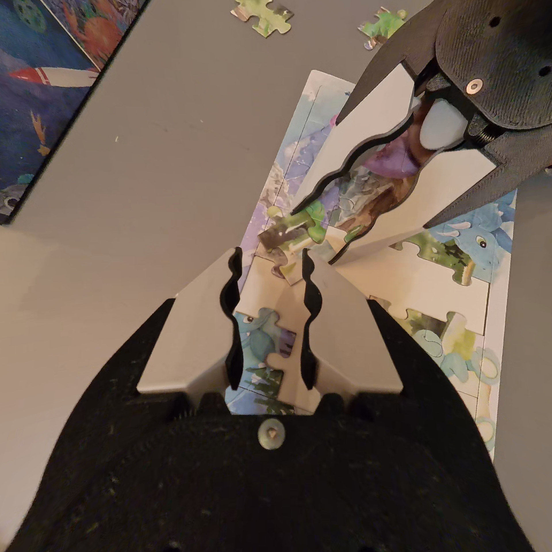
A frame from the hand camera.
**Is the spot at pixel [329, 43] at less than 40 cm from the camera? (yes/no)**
yes

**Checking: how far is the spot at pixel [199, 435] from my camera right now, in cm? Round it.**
5 cm

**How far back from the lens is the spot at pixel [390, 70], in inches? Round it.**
5 in

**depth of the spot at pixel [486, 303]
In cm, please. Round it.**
19 cm

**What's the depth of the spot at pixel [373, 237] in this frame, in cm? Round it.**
15 cm

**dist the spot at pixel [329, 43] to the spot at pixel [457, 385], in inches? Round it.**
13 in

